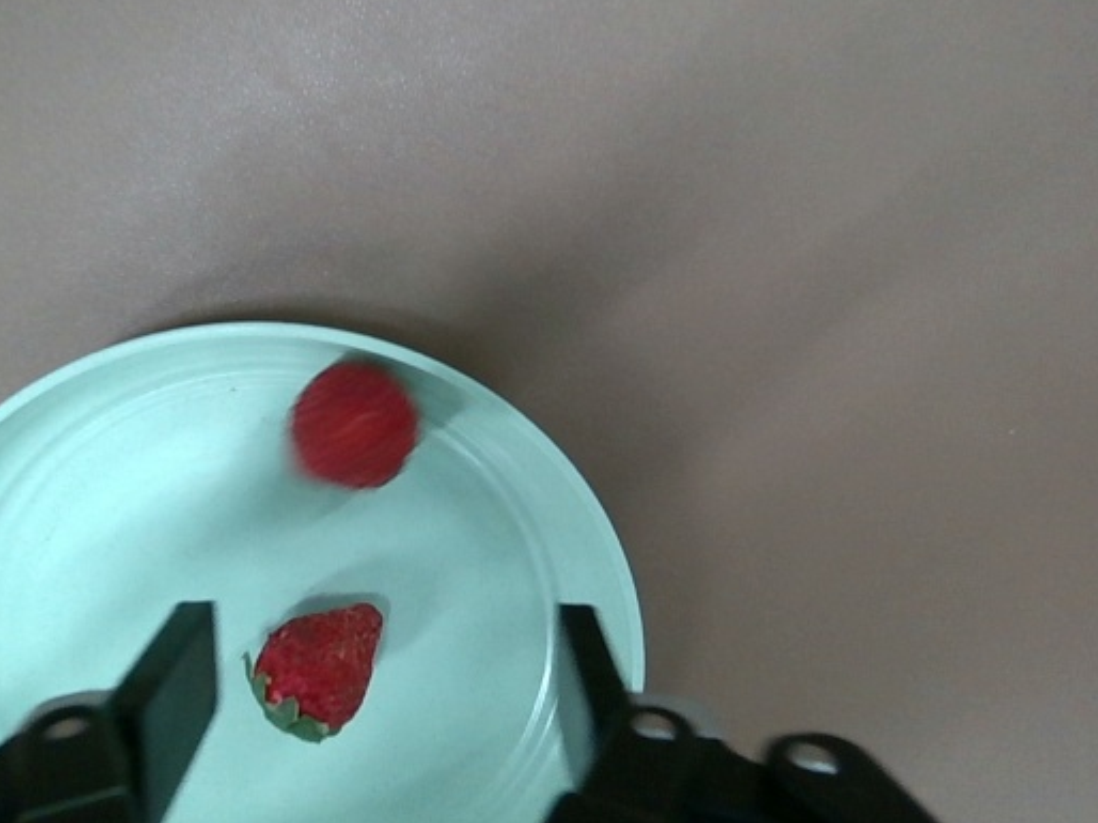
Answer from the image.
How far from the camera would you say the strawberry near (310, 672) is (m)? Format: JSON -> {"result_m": 0.209}
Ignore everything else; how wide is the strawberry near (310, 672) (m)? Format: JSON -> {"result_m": 0.039}
